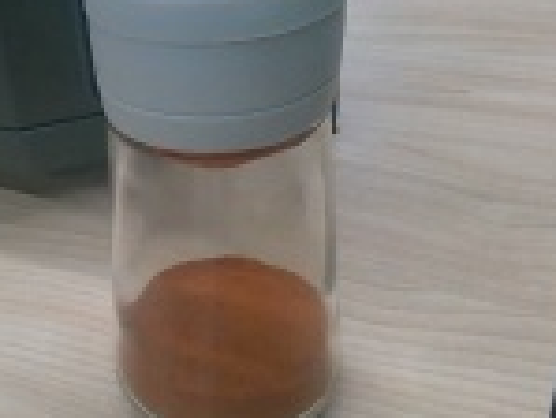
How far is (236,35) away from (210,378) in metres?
0.10

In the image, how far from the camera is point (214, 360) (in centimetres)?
22.4

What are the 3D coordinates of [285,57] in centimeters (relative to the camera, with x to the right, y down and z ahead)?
(0.1, -3.3, 18.1)

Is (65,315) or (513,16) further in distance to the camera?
(513,16)

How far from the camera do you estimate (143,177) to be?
204 mm

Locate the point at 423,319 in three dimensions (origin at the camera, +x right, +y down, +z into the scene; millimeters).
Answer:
(50, 40, 304)

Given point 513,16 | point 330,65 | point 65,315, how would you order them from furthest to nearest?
point 513,16
point 65,315
point 330,65

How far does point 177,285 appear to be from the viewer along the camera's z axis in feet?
0.71

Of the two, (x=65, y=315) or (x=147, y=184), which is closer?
(x=147, y=184)

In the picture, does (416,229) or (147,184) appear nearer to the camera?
(147,184)

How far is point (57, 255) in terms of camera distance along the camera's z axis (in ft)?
1.08

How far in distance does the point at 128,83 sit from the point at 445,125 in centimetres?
26.2

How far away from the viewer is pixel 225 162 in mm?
195

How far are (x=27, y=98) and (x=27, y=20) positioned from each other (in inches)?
1.31

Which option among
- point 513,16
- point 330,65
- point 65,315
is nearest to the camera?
point 330,65

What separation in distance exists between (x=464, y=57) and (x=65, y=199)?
0.805ft

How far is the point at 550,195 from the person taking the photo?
370 millimetres

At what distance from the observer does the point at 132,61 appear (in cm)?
18.1

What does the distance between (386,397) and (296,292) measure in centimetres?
6.7

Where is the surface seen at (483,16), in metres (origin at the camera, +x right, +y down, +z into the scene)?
(0.122, -0.117, 0.538)

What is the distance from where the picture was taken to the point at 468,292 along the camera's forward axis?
31.6 cm

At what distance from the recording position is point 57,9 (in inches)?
12.49

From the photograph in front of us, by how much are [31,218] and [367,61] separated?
225mm
